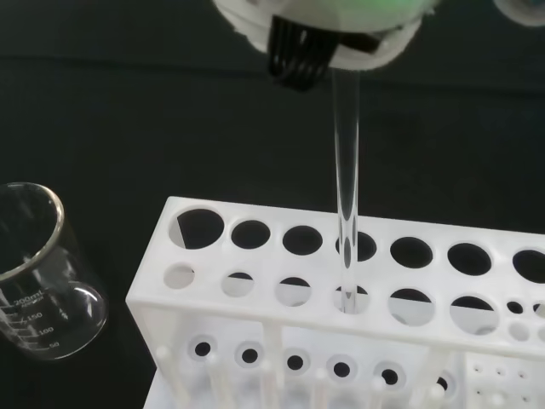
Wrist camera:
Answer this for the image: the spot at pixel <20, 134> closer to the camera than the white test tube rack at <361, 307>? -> no
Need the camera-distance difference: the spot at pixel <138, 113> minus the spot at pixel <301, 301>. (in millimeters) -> 148 millimetres
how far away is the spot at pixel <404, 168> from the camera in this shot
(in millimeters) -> 433 millimetres
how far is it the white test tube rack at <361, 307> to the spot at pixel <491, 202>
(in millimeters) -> 202 millimetres
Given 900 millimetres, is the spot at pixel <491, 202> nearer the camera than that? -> yes
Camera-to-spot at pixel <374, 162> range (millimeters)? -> 439 millimetres
